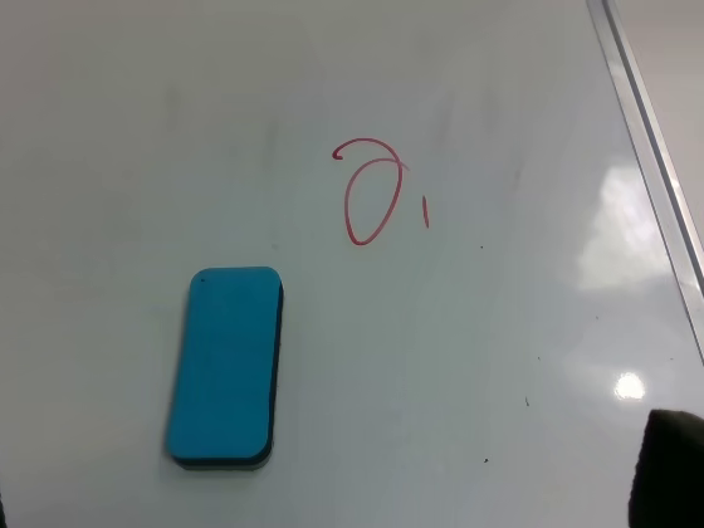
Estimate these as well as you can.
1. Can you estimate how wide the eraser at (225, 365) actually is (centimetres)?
5.4 centimetres
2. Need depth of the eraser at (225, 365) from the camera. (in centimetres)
39.4 centimetres
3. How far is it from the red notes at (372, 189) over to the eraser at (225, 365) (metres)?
0.148 metres
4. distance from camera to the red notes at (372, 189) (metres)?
0.462 metres
